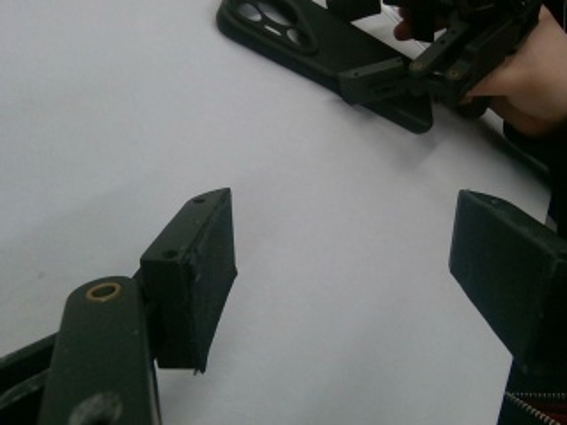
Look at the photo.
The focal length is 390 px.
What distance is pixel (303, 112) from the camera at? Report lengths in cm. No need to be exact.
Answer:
23
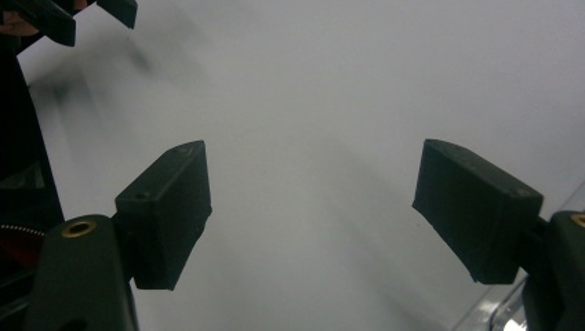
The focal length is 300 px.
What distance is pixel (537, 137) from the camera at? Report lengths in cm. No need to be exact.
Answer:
17
